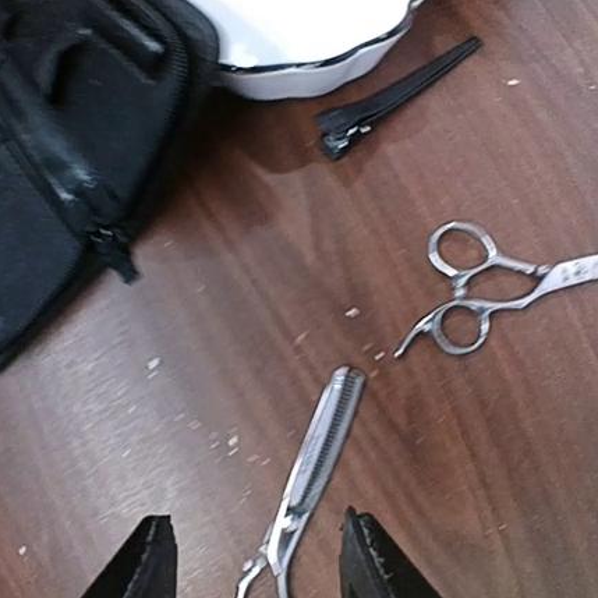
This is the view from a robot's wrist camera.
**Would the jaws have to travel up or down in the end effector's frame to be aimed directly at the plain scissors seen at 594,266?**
up

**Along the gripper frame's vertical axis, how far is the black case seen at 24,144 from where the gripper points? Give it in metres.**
0.065 m up

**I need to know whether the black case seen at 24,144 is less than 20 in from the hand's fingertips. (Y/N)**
Y

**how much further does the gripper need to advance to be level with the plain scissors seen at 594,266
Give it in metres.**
0.111 m

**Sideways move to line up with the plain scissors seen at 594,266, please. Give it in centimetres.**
16.3 cm to the right

